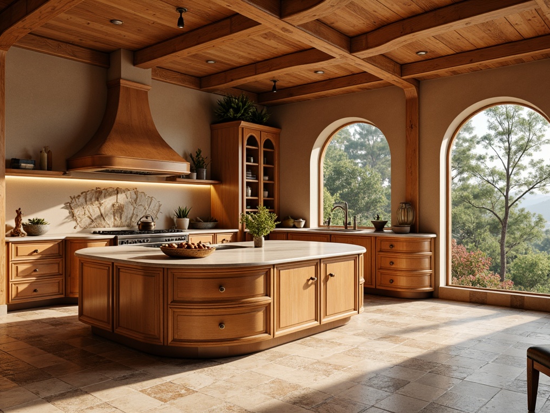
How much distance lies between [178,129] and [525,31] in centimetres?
480

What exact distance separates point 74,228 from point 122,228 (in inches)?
28.3

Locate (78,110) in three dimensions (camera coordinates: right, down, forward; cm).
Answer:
(-262, -128, 626)

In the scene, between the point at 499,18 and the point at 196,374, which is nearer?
the point at 196,374

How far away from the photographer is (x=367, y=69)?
6326 mm

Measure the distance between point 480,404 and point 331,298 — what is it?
1.82 meters

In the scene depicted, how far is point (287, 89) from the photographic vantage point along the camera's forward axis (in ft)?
27.0

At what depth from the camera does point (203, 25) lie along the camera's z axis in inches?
213

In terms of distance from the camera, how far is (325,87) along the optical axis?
767 cm

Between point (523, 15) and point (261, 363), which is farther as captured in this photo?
point (523, 15)

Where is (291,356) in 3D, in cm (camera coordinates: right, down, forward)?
(13, 122, 392)

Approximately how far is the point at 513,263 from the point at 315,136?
4.27m

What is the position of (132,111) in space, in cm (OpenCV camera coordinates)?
(-194, -129, 644)

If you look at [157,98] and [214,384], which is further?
[157,98]

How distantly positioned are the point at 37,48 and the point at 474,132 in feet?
25.7

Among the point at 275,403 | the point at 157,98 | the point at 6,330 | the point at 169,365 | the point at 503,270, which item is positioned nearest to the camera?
the point at 275,403

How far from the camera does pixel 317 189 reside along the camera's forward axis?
858 centimetres

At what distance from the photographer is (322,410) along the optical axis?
113 inches

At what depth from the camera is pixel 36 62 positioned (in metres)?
5.79

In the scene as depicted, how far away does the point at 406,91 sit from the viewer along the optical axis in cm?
718

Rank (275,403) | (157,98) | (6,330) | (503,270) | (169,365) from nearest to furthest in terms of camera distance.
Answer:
(275,403) < (169,365) < (6,330) < (157,98) < (503,270)

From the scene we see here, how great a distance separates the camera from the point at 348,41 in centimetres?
572

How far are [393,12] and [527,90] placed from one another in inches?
93.5
